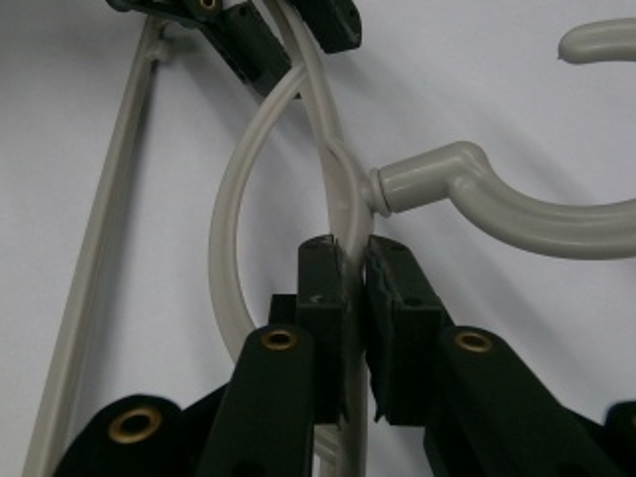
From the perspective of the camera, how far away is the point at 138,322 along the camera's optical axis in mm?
146

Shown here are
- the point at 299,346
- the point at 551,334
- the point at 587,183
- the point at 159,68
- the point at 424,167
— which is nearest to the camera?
the point at 299,346

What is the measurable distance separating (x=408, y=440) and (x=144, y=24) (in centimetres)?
22.3

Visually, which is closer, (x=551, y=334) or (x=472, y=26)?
(x=551, y=334)

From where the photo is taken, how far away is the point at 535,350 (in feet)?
0.49

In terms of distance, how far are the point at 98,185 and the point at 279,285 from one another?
0.283ft

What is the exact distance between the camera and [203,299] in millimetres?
151

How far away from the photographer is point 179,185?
17.4cm

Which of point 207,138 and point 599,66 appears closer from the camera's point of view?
point 207,138

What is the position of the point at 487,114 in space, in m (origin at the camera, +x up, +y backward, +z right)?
(0.058, -0.202, 0.079)

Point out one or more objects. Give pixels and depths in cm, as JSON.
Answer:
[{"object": "hook", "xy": [583, 225], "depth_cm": 8.0}]

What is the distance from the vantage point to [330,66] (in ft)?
0.70

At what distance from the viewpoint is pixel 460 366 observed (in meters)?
0.06

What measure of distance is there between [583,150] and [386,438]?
154 millimetres

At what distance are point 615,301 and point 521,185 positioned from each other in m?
0.06

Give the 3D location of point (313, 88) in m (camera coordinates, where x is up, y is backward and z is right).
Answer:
(0.044, -0.126, -0.002)

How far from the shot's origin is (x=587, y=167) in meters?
0.19

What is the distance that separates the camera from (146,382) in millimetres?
137
